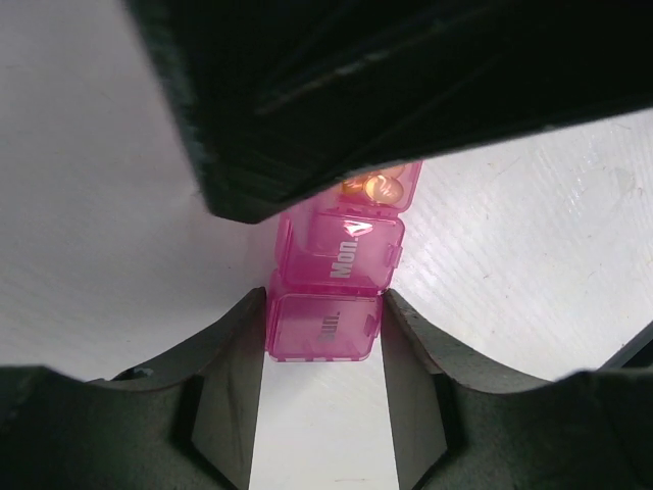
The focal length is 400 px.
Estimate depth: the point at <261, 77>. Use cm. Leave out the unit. 4.5
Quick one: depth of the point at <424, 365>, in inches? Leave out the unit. 3.2
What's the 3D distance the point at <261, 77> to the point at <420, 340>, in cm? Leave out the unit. 7.0
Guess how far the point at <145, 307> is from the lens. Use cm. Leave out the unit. 14.0
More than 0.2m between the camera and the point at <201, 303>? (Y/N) N
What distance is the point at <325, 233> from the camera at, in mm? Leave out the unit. 124
